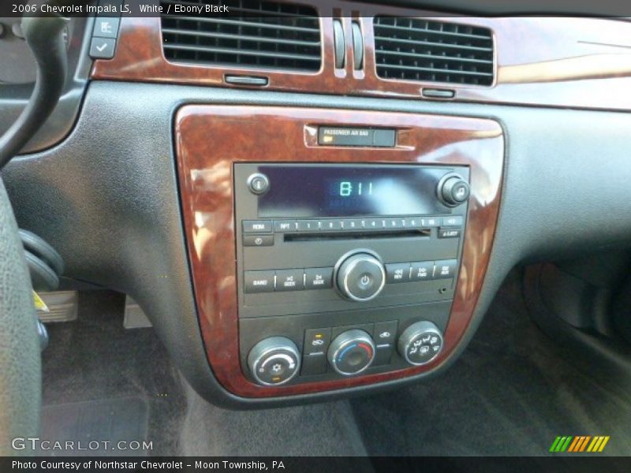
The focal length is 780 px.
The estimated width of the wood grain dashboard panel at (300, 145) is 27 cm.
The cd slot at (357, 235) and the wood grain dashboard panel at (300, 145) are 9 cm apart.
The cd slot sits 68 cm from the camera.
The camera sees the radio head unit at a depth of 66 cm.
